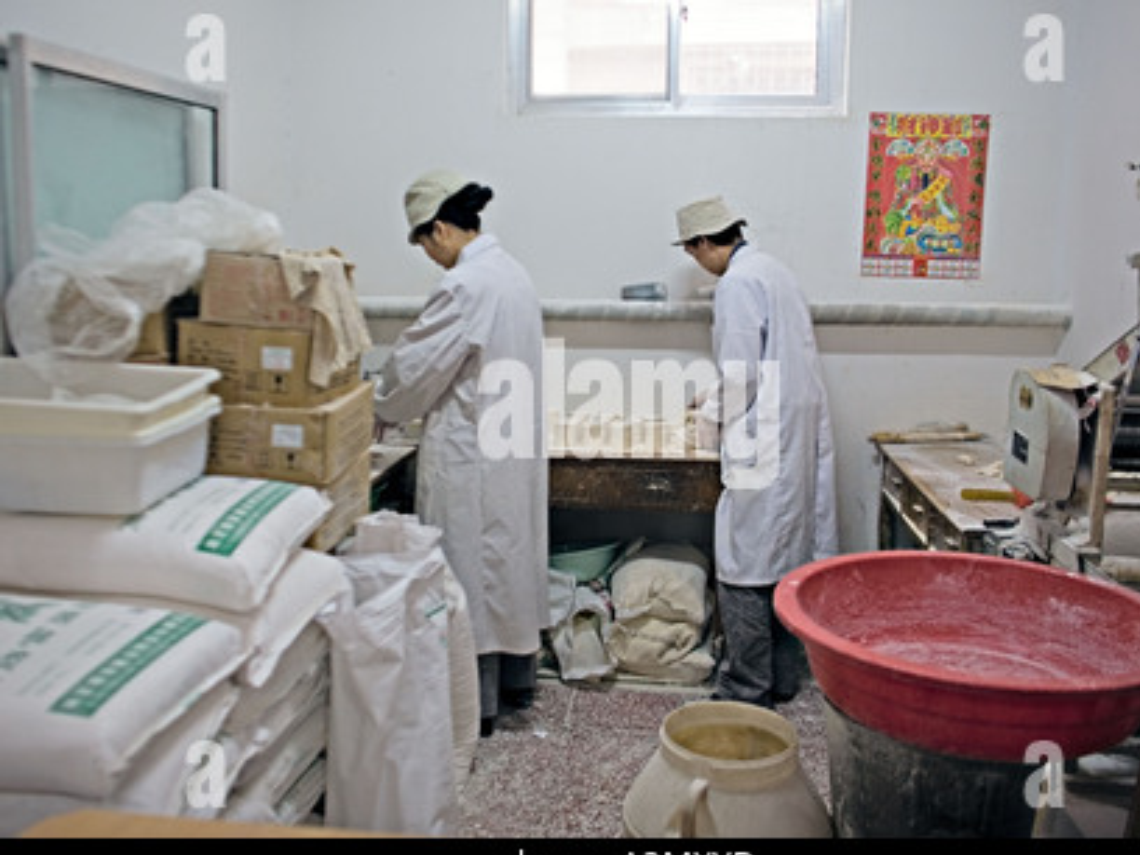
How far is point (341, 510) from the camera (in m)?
2.240
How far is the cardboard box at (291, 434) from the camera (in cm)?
200.8
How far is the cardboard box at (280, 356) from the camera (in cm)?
200.6
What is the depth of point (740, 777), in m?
1.409
